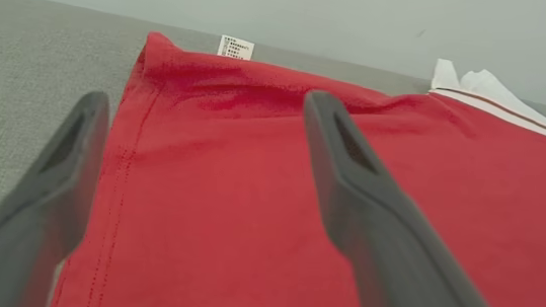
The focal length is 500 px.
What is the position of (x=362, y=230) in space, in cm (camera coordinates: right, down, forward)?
(1.3, 1.1, 8.3)

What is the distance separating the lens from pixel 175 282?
0.238m

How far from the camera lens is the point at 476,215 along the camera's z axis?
339 mm

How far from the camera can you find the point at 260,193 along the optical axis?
0.945 feet

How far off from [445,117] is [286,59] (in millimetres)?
146

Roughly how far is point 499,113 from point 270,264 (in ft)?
0.945

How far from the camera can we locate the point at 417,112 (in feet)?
1.382

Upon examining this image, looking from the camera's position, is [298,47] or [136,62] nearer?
[136,62]

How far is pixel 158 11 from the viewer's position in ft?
2.011

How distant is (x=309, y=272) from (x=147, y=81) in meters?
0.156

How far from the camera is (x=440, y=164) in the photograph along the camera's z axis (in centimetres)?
37.3

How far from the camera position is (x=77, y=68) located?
342 mm

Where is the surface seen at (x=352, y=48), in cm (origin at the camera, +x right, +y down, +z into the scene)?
(10.7, -14.4, 68.7)

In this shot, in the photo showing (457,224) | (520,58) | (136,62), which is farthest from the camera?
(520,58)

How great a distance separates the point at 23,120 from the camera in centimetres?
28.3

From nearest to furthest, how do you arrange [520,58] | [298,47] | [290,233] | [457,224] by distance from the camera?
[290,233] < [457,224] < [298,47] < [520,58]

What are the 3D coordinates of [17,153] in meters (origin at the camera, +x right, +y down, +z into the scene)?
(-0.140, 0.002, 0.263)

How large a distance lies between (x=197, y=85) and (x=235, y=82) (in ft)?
0.086

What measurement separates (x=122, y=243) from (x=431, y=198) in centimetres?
19.5

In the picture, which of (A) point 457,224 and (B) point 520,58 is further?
(B) point 520,58

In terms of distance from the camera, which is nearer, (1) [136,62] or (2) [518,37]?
(1) [136,62]

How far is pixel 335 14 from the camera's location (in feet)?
2.138

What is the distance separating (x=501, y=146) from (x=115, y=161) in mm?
303
